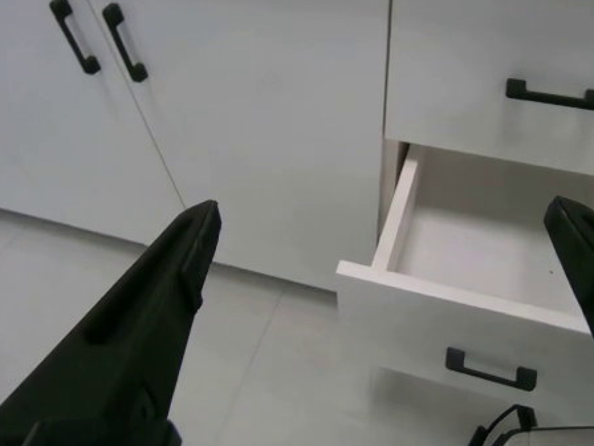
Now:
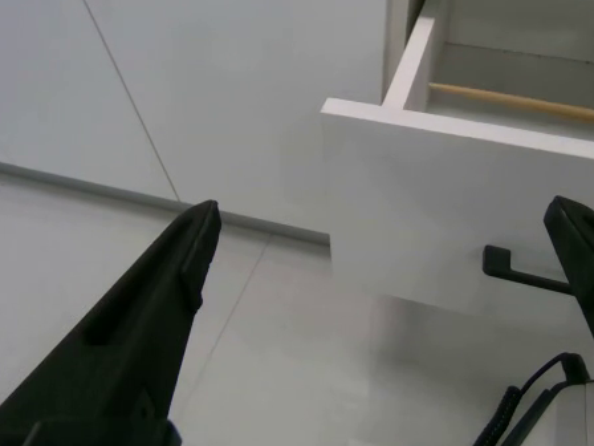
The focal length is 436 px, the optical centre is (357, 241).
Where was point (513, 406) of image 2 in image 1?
[482, 441]
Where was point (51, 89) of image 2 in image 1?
[108, 177]
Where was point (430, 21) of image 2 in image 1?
[413, 165]
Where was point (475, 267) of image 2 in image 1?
[443, 363]
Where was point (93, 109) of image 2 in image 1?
[142, 193]
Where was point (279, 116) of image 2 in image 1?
[297, 211]
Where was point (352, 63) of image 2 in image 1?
[356, 183]
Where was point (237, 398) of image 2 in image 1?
[261, 429]
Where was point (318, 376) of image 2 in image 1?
[327, 410]
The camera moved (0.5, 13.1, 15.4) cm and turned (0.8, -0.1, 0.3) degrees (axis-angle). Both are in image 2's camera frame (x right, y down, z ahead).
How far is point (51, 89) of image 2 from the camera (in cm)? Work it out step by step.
In image 1: (108, 177)
Lens distortion: small
Corrected for the turn = (108, 177) rotated by (-0.8, 0.1, -0.3) degrees = (109, 185)
Parallax in y = 185 - 89 = 96 px
Pixels from centre = 185 - 241 = -56 px
Depth = (focal length * move down - pixels from centre * move ahead) / parallax = (436 * 13.1 - (-56) * 15.4) / 96 = (5711.6 - (-862.4)) / 96 = 6574 / 96 = 68.5 cm
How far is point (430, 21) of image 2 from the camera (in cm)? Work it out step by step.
In image 1: (413, 165)
Lens distortion: small
Corrected for the turn = (413, 165) rotated by (-0.8, 0.1, -0.3) degrees = (413, 171)
Parallax in y = 171 - 21 = 150 px
Pixels from centre = 171 - 241 = -70 px
Depth = (focal length * move down - pixels from centre * move ahead) / parallax = (436 * 13.1 - (-70) * 15.4) / 150 = (5711.6 - (-1078)) / 150 = 6789.6 / 150 = 45.3 cm
